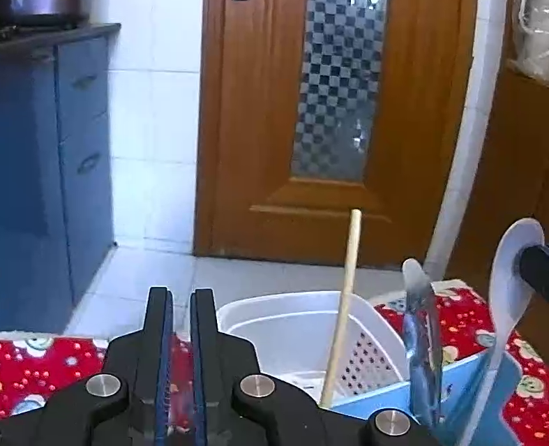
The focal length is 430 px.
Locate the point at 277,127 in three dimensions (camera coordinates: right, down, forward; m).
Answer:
(0.015, -0.292, 1.311)

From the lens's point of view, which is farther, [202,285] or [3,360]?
[202,285]

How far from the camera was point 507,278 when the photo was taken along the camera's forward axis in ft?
0.643

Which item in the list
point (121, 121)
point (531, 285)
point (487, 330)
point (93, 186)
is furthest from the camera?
point (121, 121)

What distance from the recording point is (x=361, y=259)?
155.6 cm

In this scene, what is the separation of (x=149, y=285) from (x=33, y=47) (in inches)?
33.79

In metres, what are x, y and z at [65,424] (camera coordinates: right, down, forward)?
(-0.034, 0.036, 0.063)

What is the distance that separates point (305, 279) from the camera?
1.493 metres

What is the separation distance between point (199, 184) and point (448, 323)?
3.499ft

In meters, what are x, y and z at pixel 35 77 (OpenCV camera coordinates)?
(-0.471, -0.291, 0.733)

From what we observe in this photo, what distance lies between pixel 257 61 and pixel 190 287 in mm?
738

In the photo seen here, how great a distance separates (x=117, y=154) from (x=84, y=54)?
1.397 ft

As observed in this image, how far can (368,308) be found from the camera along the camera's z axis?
33.1 centimetres

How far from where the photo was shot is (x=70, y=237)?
3.465ft

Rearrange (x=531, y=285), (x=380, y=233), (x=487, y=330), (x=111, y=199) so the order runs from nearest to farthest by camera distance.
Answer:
(x=531, y=285) → (x=487, y=330) → (x=111, y=199) → (x=380, y=233)

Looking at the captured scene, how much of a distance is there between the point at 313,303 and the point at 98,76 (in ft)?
3.451

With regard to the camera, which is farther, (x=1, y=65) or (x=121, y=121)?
(x=121, y=121)

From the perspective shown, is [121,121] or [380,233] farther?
[380,233]

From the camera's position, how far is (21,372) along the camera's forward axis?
0.304m

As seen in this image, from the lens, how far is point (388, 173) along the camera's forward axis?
1411 millimetres

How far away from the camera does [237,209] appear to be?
1429mm

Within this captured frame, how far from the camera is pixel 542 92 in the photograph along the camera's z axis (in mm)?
941

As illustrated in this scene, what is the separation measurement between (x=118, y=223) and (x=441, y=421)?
1.405 m
